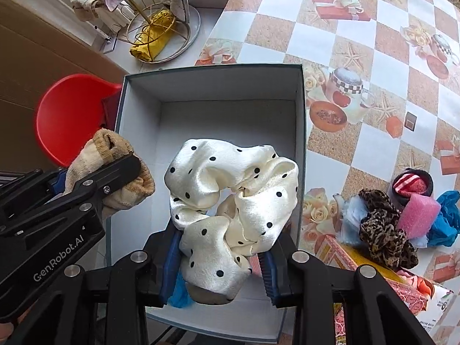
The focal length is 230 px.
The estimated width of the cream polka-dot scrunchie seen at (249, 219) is 4.7 cm.
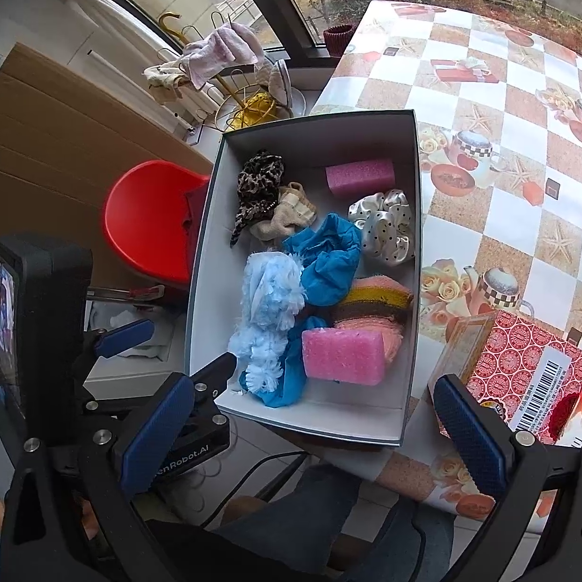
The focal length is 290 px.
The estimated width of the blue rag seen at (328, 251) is 5.5 cm.
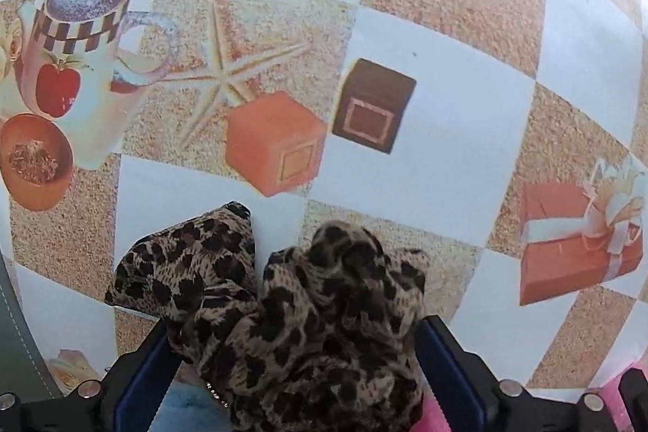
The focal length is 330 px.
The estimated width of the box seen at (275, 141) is 3.3 cm.
